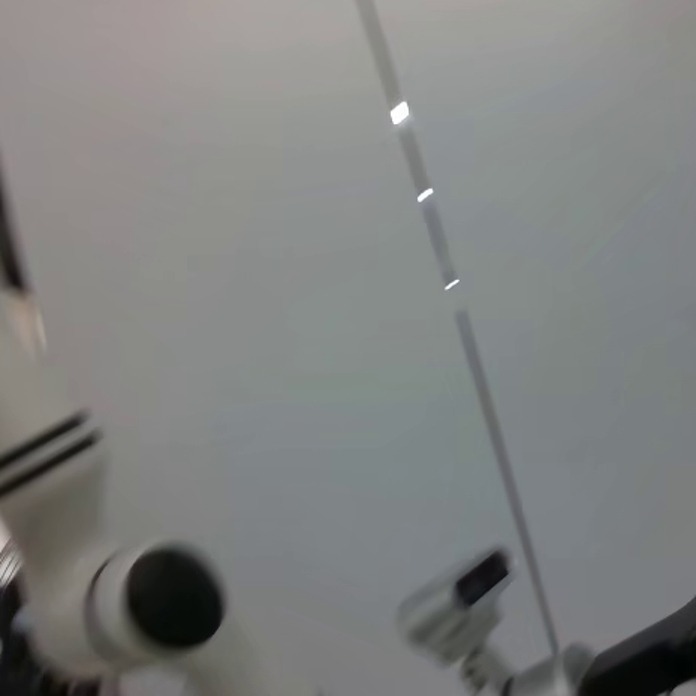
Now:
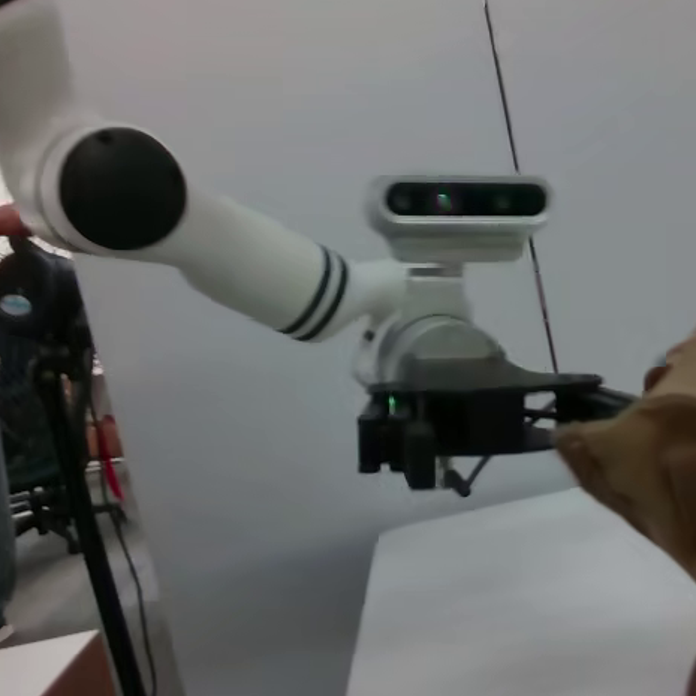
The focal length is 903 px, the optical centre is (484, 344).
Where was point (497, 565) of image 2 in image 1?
out of view
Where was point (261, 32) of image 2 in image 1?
[270, 404]
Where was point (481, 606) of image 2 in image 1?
out of view
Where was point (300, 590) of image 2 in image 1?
out of view
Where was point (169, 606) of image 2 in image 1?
out of view
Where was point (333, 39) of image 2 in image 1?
[334, 405]
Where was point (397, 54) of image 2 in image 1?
[391, 413]
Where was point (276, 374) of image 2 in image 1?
out of view
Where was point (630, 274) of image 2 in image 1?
[622, 599]
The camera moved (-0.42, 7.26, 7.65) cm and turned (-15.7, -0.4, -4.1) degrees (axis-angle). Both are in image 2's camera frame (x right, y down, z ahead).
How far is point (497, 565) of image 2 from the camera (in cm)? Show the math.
Same point in image 1: out of view, so can't triangulate
Depth by eye: about 69.0 cm
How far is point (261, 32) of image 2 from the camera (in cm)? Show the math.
Same point in image 1: (270, 404)
Lens distortion: small
With the camera's turn undone = (270, 404) rotated by (15.7, 0.4, 4.1) degrees = (277, 138)
Parallax in y = 138 - 32 = 106 px
Pixels from centre = 138 - 344 = -206 px
Depth = (focal length * move down - pixels from centre * move ahead) / parallax = (903 * 7.26 - (-206) * 7.65) / 106 = (6555.78 - (-1575.9)) / 106 = 8131.68 / 106 = 76.7 cm
